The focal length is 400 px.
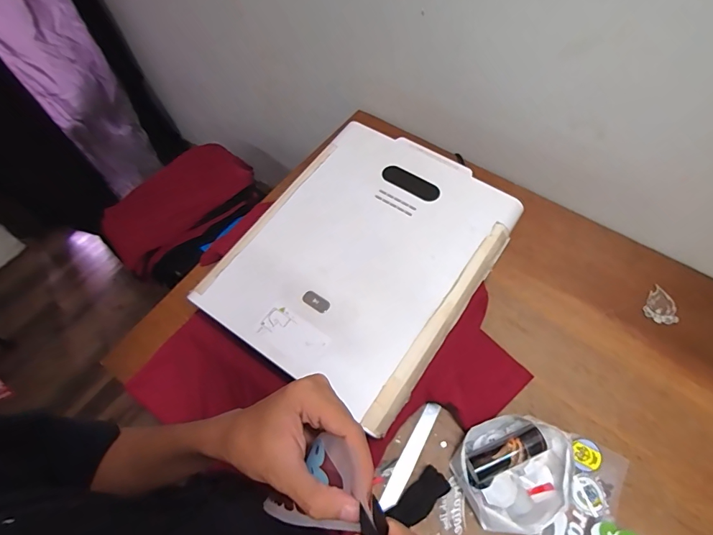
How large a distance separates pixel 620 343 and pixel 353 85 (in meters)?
1.150

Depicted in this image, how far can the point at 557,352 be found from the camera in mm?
812

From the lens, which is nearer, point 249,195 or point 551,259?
point 551,259

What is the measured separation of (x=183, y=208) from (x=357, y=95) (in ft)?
2.422

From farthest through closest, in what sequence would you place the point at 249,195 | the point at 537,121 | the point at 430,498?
the point at 249,195 > the point at 537,121 > the point at 430,498

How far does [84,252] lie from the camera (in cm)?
182.8

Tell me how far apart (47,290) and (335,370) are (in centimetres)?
170.7

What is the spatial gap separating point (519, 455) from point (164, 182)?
123.3 cm

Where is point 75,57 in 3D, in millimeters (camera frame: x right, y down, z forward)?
(-1105, -825, 1583)

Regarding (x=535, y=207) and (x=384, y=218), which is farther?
(x=535, y=207)

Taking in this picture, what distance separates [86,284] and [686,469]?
2.090 metres

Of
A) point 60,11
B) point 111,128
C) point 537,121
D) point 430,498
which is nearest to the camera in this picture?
point 430,498

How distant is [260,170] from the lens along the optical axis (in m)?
1.878

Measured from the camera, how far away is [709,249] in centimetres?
84.8

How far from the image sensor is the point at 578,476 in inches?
27.38

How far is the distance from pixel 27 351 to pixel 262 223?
4.951 feet

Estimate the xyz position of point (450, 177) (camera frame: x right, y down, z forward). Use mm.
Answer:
(185, -178, 798)

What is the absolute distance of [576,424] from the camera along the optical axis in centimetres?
74.3

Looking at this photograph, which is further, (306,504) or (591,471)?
(591,471)

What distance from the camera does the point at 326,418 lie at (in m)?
0.264

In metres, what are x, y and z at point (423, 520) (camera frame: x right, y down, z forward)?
(0.112, 0.423, 0.666)

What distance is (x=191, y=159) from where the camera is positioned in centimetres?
132.1

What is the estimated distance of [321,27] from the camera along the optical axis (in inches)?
46.06
